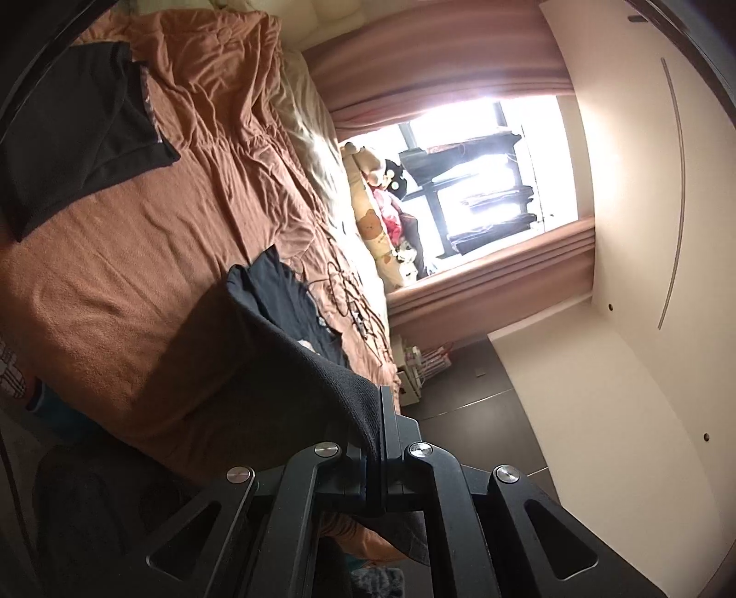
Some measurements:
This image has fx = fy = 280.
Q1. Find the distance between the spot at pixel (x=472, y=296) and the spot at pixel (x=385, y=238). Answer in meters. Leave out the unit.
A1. 0.79

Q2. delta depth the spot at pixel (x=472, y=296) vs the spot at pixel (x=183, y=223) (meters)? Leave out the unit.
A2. 1.74

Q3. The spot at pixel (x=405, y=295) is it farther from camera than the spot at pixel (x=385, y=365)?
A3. Yes.

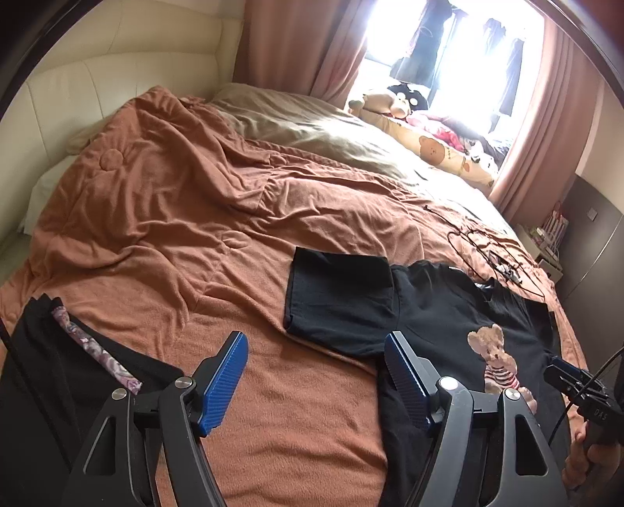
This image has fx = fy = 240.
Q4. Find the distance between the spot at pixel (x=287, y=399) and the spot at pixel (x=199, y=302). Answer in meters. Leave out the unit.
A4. 0.17

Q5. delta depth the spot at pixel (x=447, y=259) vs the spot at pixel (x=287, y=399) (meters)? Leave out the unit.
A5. 0.27

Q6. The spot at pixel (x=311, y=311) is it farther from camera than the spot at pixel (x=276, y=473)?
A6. Yes.

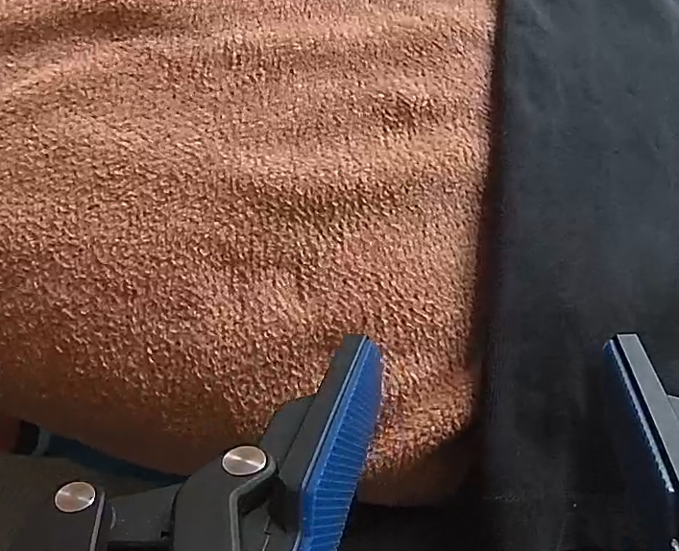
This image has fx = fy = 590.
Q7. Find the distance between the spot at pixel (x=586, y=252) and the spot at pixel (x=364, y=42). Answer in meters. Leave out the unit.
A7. 0.09

